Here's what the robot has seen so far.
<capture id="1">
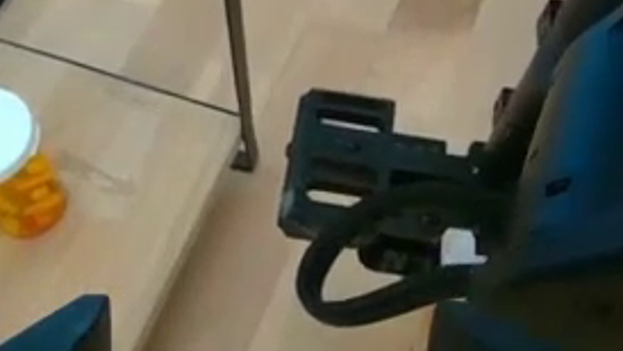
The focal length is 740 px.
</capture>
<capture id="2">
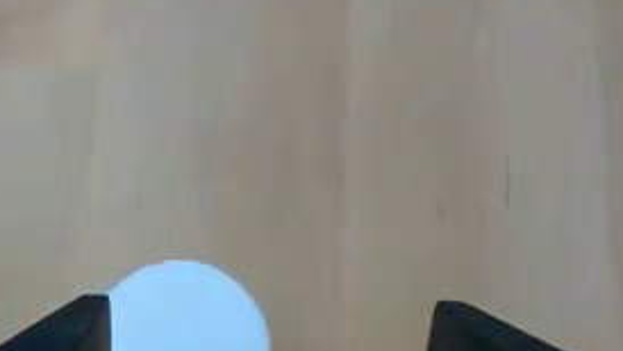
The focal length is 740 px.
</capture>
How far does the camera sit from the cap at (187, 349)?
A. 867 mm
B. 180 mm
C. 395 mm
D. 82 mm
B
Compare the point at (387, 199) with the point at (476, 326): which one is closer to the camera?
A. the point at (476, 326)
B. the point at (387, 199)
A
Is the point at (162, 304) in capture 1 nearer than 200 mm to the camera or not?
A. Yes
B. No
B
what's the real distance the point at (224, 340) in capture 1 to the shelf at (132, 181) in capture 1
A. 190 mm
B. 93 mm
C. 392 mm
B
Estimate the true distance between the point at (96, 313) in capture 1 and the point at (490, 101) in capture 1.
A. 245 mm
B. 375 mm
B
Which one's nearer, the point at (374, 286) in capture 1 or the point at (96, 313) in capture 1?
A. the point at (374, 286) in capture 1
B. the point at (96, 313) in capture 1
B
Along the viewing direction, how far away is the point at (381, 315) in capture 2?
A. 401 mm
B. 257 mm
B
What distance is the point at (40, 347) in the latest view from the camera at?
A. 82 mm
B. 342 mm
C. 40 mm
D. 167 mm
A
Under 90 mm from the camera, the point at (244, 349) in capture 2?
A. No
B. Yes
A
